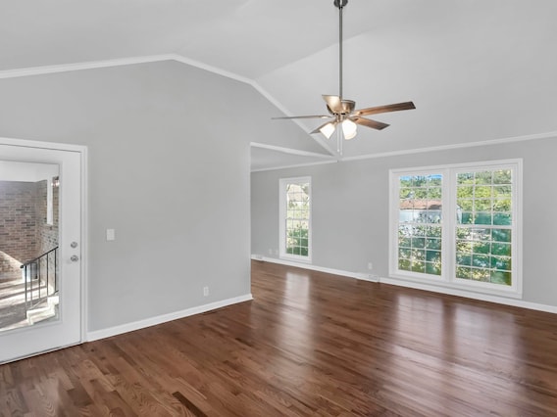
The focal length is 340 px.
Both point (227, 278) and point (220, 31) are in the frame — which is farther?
point (227, 278)

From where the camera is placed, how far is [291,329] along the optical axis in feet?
13.2

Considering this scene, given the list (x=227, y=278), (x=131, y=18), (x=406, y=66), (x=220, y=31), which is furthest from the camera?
(x=227, y=278)

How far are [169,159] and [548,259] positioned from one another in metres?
5.26

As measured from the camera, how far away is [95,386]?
279 cm

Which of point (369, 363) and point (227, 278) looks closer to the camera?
point (369, 363)

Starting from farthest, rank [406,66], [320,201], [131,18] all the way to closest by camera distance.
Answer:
[320,201]
[406,66]
[131,18]

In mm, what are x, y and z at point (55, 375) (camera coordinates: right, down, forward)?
(-1942, 1456, 2968)

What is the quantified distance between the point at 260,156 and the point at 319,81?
81.0 inches

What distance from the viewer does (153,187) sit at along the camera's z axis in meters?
4.17

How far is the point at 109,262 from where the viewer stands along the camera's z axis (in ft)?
12.6

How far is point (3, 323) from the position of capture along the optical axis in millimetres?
3187

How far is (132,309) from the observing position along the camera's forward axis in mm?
4017

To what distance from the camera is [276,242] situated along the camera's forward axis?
857 centimetres

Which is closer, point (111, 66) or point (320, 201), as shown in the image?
point (111, 66)

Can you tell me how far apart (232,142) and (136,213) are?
172 cm

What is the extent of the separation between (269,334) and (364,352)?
1.09 metres

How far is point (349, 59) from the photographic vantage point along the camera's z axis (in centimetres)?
425

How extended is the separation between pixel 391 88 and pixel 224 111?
2331 mm

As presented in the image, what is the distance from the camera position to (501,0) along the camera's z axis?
296 centimetres

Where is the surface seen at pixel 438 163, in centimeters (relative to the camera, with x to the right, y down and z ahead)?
(268, -74, 562)

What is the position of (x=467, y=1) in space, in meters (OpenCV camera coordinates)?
(1.71, -1.88, 3.05)

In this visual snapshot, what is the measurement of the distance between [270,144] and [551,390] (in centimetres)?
439
